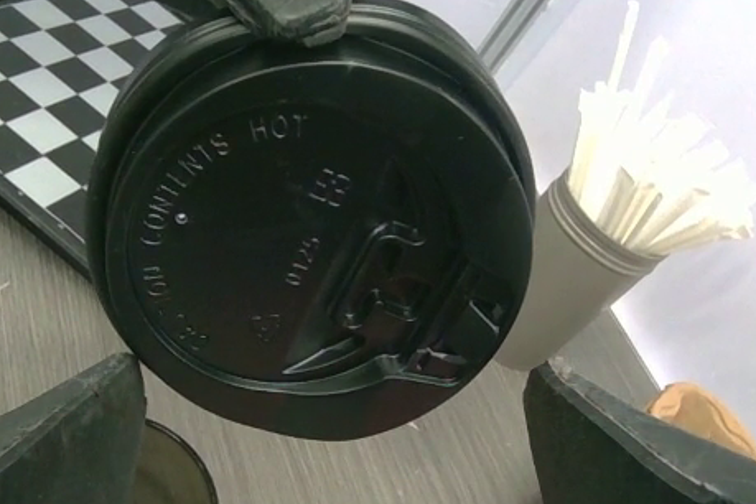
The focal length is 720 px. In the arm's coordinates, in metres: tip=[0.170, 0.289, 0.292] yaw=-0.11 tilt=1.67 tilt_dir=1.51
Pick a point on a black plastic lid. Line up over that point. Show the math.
Black plastic lid: at (310, 191)
Spot straight below the gripper: (332, 376)
Gap right in the image: about -0.024 m
Gap up in the image: about 0.005 m
Image right, in the arm's axes = (cos(yaw), sin(yaw)) = (cos(-0.11), sin(-0.11)) = (0.994, -0.110)
Image up, in the arm's axes = (-sin(yaw), cos(yaw)) = (0.110, 0.994)
Move = gap right * image right + gap up * image up = -0.024 * (0.994, -0.110) + 0.005 * (0.110, 0.994) = (-0.023, 0.008) m
New position = tip + move = (0.170, 0.289) + (-0.023, 0.008) = (0.147, 0.297) m
Distance to move = sqrt((-0.023)^2 + 0.008^2) = 0.024 m
Lined up to begin with (within 0.02 m)? 0.024 >= 0.02, so no
